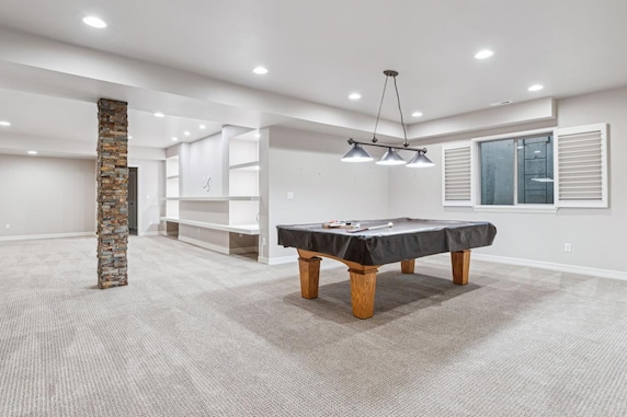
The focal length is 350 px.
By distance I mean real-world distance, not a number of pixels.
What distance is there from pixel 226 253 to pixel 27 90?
4116 mm

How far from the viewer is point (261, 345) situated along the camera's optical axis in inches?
102

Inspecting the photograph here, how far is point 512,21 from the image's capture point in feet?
9.91

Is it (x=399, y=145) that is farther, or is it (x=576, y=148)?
(x=399, y=145)

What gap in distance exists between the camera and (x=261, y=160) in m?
5.98

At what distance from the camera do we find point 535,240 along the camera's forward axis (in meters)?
5.60

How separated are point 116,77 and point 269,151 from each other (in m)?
2.61

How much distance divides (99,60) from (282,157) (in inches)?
120

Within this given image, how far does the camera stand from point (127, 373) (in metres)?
2.16

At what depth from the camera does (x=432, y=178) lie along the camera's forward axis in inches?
274

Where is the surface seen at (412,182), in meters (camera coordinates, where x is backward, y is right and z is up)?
(-7.29, 2.06, 0.55)

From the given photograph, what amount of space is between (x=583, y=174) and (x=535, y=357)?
3.80m

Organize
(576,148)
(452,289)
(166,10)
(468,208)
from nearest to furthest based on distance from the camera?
(166,10) < (452,289) < (576,148) < (468,208)

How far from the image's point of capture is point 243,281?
4591 millimetres

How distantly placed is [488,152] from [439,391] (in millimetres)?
5360

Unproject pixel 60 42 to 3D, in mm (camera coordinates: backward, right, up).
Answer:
(-3247, -2397, 1579)

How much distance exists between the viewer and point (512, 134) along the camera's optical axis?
19.1 feet

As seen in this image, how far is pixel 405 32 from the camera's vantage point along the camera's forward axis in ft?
10.5

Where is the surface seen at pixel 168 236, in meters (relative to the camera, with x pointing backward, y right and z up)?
(-10.06, -4.24, -0.83)

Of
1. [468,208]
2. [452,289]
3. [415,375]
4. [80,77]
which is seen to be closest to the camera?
[415,375]

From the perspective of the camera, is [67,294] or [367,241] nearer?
[367,241]

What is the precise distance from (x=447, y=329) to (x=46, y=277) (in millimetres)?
5196

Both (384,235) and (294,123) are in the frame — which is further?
(294,123)
